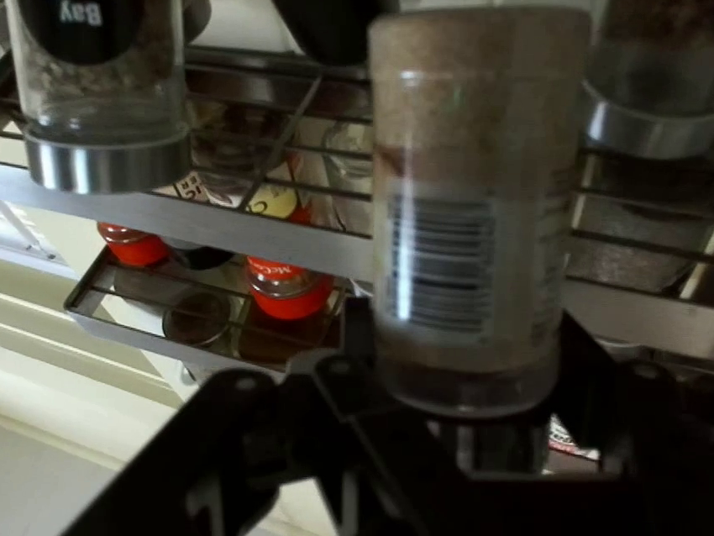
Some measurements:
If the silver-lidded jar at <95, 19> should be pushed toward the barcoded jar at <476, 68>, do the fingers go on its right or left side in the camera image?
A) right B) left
B)
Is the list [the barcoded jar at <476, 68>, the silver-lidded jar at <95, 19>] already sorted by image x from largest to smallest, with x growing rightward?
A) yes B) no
A)
